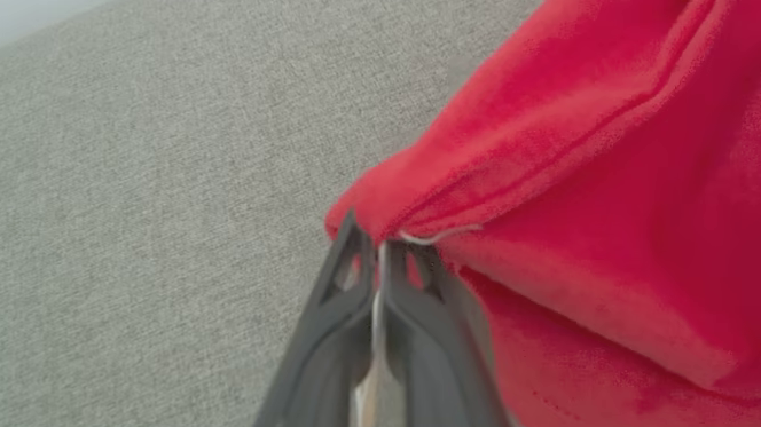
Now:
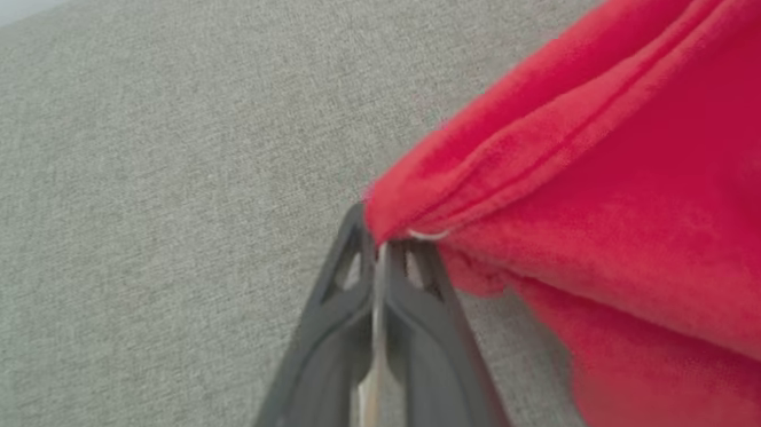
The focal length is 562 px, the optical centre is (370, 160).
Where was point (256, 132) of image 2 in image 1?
[189, 165]
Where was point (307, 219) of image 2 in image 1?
[236, 249]
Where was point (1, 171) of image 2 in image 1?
out of view
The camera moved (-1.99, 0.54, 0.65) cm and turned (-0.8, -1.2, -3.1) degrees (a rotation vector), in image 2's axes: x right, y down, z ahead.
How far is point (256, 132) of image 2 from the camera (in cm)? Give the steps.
Same point in image 1: (189, 165)
Lens distortion: small
Without the rotation = (189, 165) rotated by (0.8, 1.2, 3.1) degrees = (202, 148)
Parallax in x = 202 - 256 = -54 px
Pixels from centre = 202 - 370 = -168 px
Depth = (focal length * move right - pixels from centre * move ahead) / parallax = (562 * (-1.99) - (-168) * 0.65) / (-54) = (-1118.38 - (-109.2)) / (-54) = -1009.18 / (-54) = 18.7 cm
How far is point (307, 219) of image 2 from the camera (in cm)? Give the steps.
Same point in image 1: (236, 249)
Lens distortion: small
Without the rotation = (236, 249) rotated by (0.8, 1.2, 3.1) degrees = (244, 234)
Parallax in x = 244 - 307 = -63 px
Pixels from centre = 244 - 370 = -126 px
Depth = (focal length * move right - pixels from centre * move ahead) / parallax = (562 * (-1.99) - (-126) * 0.65) / (-63) = (-1118.38 - (-81.9)) / (-63) = -1036.48 / (-63) = 16.5 cm
